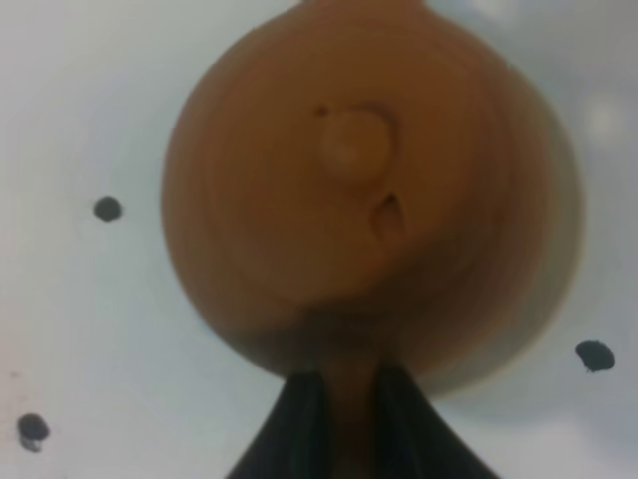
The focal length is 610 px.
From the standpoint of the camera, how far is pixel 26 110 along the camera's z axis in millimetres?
184

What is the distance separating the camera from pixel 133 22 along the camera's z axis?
18.1 centimetres

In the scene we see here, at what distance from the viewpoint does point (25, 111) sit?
18.5 centimetres

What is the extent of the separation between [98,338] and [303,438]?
0.115 m

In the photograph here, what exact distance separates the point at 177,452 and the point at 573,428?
0.115 metres

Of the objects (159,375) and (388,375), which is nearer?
(388,375)

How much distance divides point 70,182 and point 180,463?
91 millimetres

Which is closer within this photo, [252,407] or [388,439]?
[388,439]

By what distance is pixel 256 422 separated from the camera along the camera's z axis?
7.13 inches

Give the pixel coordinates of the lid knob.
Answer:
(351, 140)

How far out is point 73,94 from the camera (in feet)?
0.600

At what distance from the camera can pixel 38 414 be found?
0.187m

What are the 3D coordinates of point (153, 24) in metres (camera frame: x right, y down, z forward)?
(-0.049, -0.064, 0.180)

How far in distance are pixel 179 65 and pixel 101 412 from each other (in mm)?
106

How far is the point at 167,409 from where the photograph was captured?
18.4 cm

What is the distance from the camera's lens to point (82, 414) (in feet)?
0.610

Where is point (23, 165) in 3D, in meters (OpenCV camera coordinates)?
(-0.090, -0.023, 0.185)
